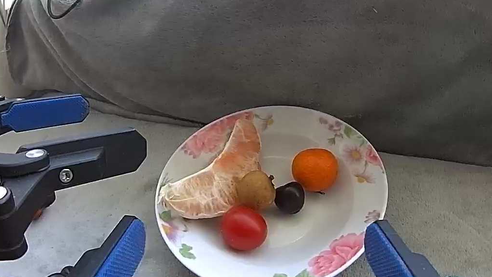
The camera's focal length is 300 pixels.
How wide does the hand have to open to take the cherry tomato at pixel (x=244, y=228), in centimeters? Answer in a sentence.
Answer: The real width of the cherry tomato at pixel (x=244, y=228) is roughly 3 centimeters.
For the log: distance between the cherry tomato at pixel (x=244, y=228) and the floral plate at pixel (x=316, y=243), in centimeters? Answer in a sentence.
Answer: The distance from the cherry tomato at pixel (x=244, y=228) to the floral plate at pixel (x=316, y=243) is 5 centimeters.
how wide would u say the small dark fruit at pixel (x=289, y=197) is
(in centimeters) Answer in a sentence.
Answer: A grasp on the small dark fruit at pixel (x=289, y=197) requires a jaw opening of about 2 centimeters.
What's the camera's distance to the floral plate at pixel (x=316, y=243), in centimeters? Answer in a sentence.
Answer: The range from the camera to the floral plate at pixel (x=316, y=243) is 20 centimeters.
